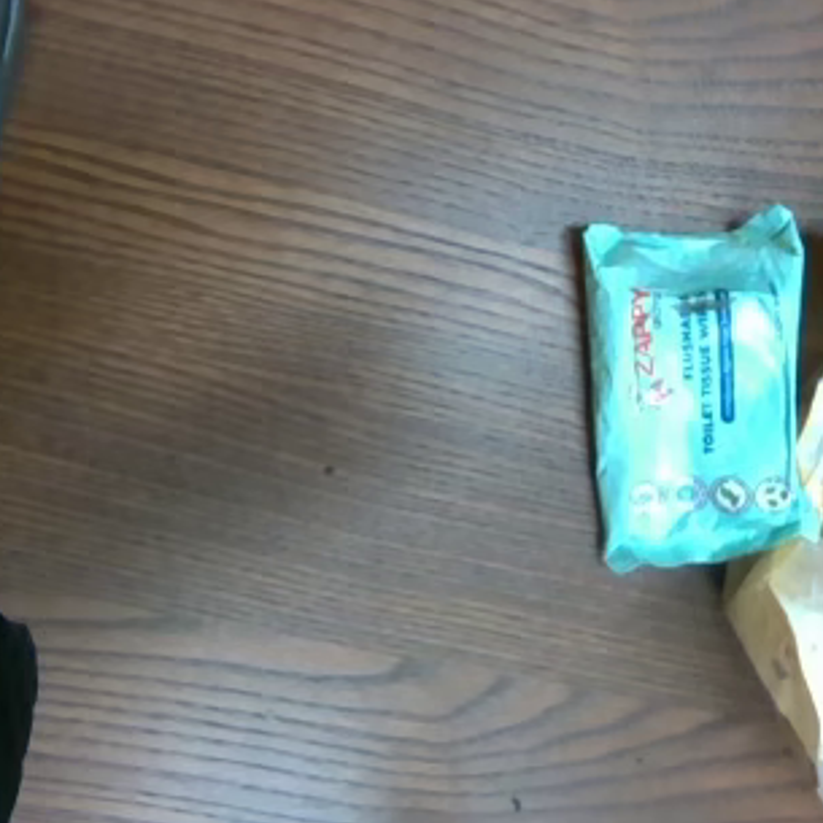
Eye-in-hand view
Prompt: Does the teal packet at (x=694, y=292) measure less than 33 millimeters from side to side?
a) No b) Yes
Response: a)

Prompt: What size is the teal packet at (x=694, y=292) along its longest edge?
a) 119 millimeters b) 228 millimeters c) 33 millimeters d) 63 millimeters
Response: a)

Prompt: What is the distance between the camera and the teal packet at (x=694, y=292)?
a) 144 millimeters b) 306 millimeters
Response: b)

